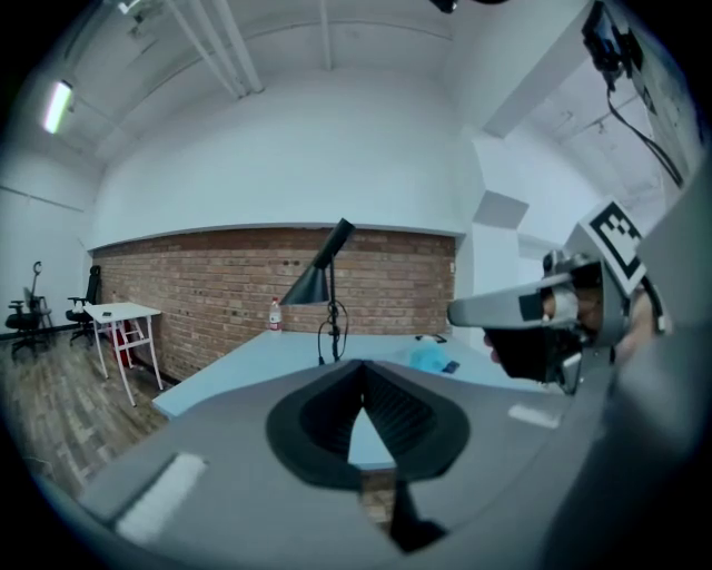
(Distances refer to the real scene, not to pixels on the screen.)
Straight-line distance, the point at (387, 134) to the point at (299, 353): 1435 mm.
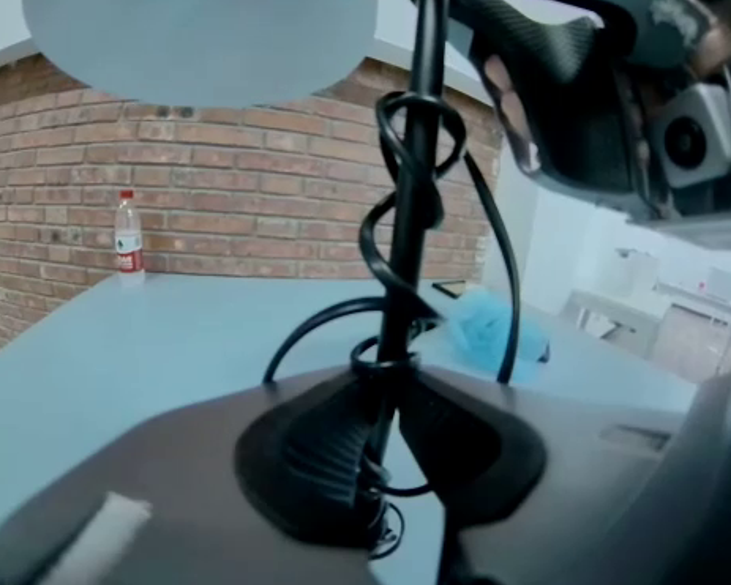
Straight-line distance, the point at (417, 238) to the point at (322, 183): 608 mm.
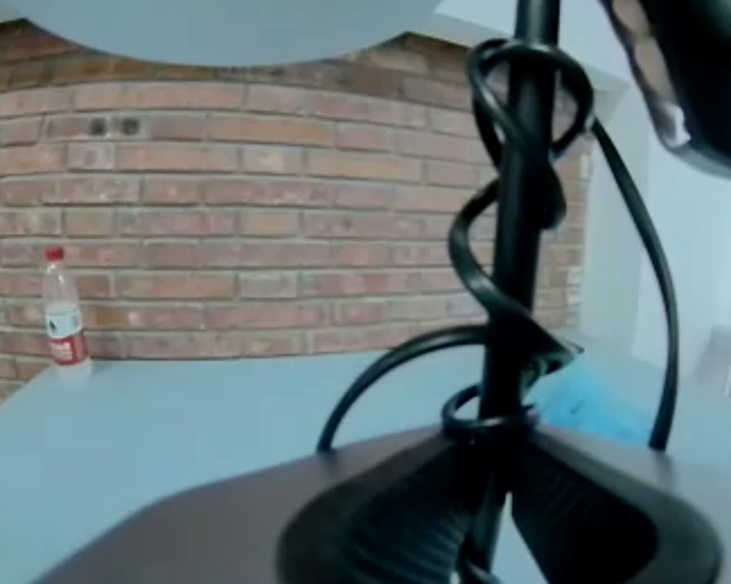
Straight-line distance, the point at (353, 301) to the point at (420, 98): 447 mm.
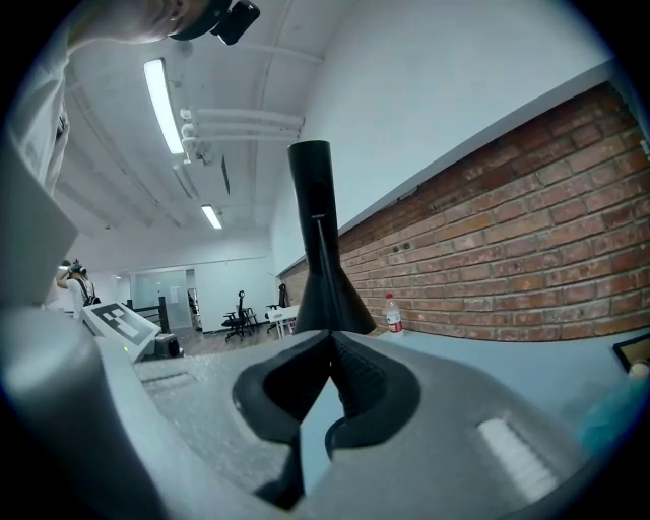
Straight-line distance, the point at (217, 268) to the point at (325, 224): 4935 mm.
